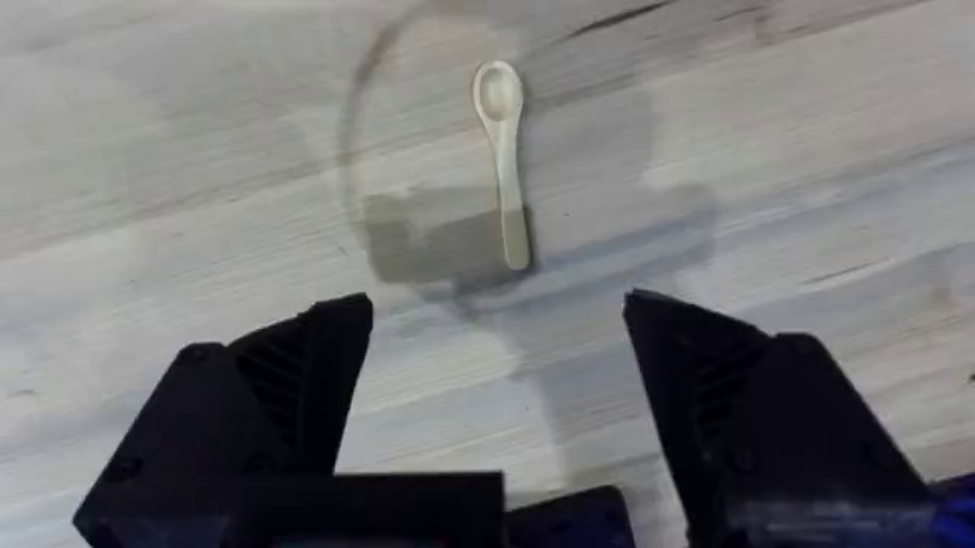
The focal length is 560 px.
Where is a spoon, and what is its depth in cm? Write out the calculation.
Pixel: (498, 96)
Endpoints: (496, 61), (504, 259)
Span in the image = √((504 - 496)² + (259 - 61)²) = 198 px
Real span ≈ 10.5 cm
Depth = focal length · real span / span in the image = 560 · 10.5 / 198 = 29.7 cm
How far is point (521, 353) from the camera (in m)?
0.33
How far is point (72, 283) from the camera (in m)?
0.30
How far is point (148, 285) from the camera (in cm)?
30.6
